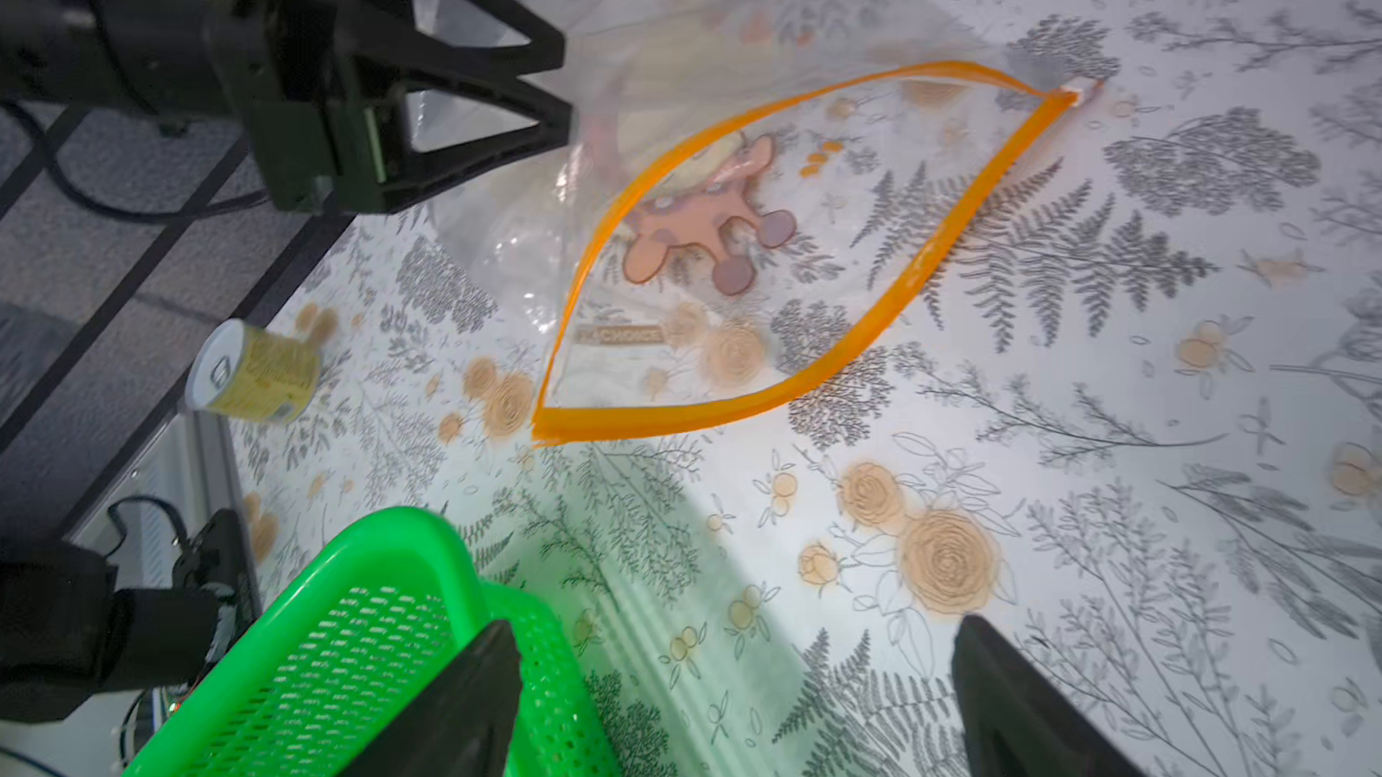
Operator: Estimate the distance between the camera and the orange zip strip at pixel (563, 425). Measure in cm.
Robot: 33.5 cm
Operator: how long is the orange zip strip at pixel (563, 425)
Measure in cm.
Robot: 29.9 cm
